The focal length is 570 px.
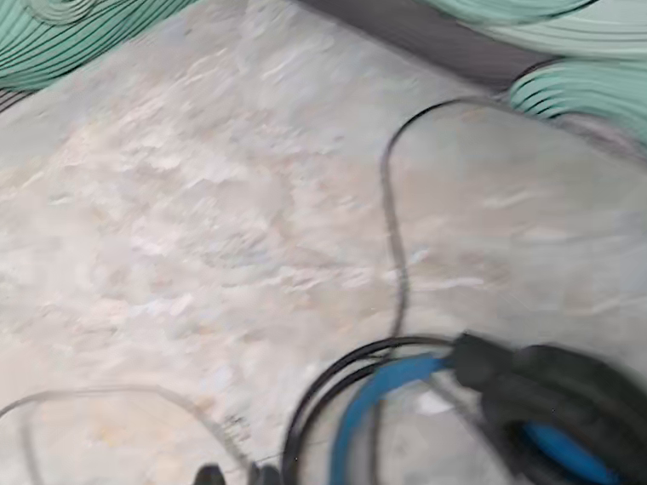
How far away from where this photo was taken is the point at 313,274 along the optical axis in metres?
0.507

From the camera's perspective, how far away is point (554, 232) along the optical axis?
1.756ft

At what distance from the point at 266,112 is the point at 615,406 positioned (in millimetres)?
416

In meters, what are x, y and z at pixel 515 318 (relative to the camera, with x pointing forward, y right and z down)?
(0.486, 0.144, 0.052)

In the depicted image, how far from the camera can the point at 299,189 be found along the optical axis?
0.563m

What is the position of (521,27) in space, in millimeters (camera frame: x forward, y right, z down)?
(607, 199, -209)

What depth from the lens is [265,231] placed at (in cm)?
53.3

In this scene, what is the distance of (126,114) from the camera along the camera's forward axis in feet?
2.068

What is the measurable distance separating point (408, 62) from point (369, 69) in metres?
0.046

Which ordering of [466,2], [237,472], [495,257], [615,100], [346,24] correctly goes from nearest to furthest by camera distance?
[237,472], [495,257], [615,100], [466,2], [346,24]

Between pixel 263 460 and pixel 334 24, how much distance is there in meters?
0.515

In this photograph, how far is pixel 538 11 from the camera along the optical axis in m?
0.586

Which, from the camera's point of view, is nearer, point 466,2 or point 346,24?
point 466,2

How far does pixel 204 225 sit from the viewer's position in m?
0.535

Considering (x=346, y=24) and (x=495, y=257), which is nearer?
(x=495, y=257)

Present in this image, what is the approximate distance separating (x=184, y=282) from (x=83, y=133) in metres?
0.238

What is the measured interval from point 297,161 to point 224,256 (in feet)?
0.427

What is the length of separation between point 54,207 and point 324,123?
0.294m

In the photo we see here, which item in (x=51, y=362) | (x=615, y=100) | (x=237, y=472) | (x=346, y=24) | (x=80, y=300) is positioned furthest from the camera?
(x=346, y=24)

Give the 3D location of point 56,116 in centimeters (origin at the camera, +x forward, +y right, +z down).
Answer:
(62.8, -31.4, -13.9)

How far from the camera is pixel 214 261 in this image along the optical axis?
1.677 ft

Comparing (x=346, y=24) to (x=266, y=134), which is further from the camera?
(x=346, y=24)

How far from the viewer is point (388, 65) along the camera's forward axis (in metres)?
0.675
